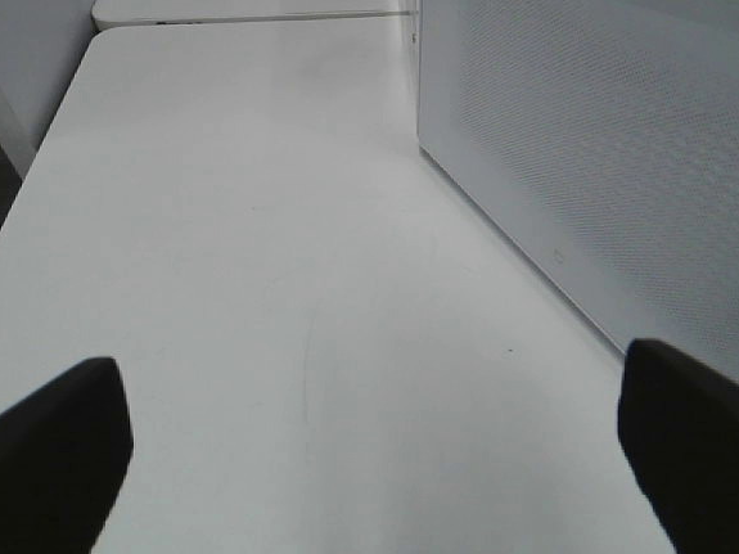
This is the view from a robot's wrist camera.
[request] the surface at <212, 257> or the surface at <614, 417> nearer to camera
[reply] the surface at <614, 417>
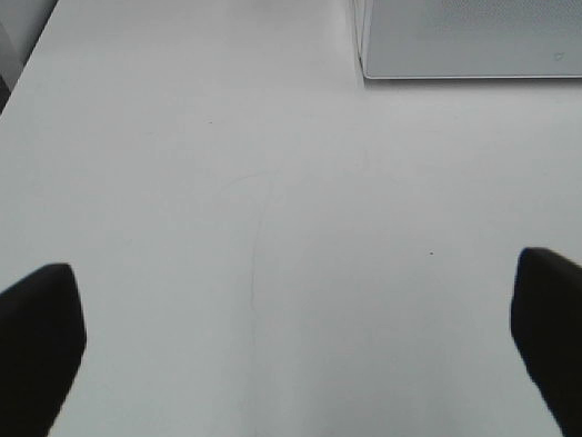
[request] the surface at <462, 85> or the surface at <315, 212> nearer to camera
[reply] the surface at <315, 212>
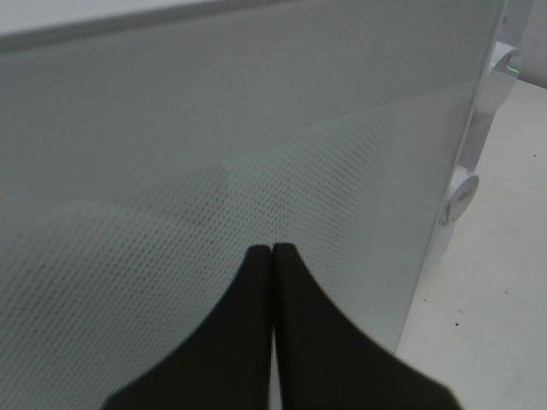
[request] the surface at <351, 392> or the surface at <539, 363> nearer to camera
[reply] the surface at <351, 392>
